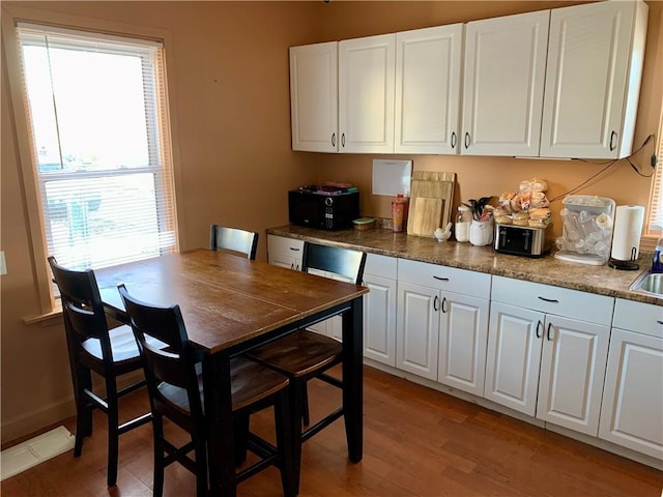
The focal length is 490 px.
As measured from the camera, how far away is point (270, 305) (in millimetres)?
2004

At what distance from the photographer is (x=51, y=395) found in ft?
8.81

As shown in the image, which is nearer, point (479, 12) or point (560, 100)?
point (560, 100)

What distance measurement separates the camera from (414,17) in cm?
326

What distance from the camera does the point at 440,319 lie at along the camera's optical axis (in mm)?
2826

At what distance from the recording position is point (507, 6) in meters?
2.87

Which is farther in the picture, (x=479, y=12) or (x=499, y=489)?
(x=479, y=12)

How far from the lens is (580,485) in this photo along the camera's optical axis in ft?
7.20

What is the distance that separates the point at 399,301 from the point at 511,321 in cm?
69

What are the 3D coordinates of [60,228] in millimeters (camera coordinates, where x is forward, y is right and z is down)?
(2633, -1470, -110)

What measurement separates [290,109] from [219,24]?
0.80 meters

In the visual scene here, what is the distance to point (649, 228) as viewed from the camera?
2637 millimetres

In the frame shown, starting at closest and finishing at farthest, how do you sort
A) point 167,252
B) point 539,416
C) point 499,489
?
point 499,489 → point 539,416 → point 167,252

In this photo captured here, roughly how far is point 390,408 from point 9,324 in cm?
209

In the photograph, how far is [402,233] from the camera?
3.46m

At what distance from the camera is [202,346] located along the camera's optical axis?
1.64m

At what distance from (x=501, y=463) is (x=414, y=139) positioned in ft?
6.27

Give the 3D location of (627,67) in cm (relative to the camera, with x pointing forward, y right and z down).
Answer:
(230, 140, -86)

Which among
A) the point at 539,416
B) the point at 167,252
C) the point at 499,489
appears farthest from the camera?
the point at 167,252

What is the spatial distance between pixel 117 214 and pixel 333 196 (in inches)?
56.3

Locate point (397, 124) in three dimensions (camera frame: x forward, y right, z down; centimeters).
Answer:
(315, 43, -80)

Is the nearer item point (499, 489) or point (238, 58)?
point (499, 489)

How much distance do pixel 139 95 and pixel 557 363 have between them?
274 cm
